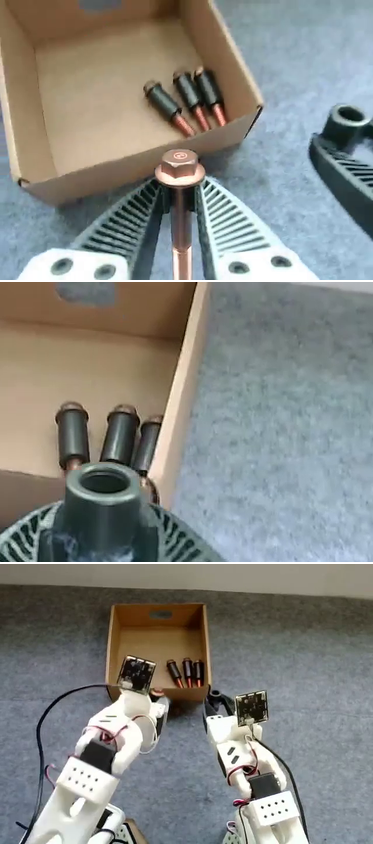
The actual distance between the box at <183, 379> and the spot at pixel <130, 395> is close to 10.2 centimetres.
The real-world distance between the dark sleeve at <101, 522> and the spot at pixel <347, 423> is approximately 23.7 centimetres.
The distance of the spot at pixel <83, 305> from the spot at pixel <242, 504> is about 20.0 centimetres.
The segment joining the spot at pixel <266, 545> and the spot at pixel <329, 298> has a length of 24.6 centimetres.
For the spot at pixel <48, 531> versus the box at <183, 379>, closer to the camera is the spot at pixel <48, 531>.
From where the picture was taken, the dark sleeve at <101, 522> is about 10.4 centimetres away.
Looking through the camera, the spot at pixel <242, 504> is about 26.4 centimetres away.
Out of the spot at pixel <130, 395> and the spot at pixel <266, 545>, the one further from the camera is the spot at pixel <130, 395>.
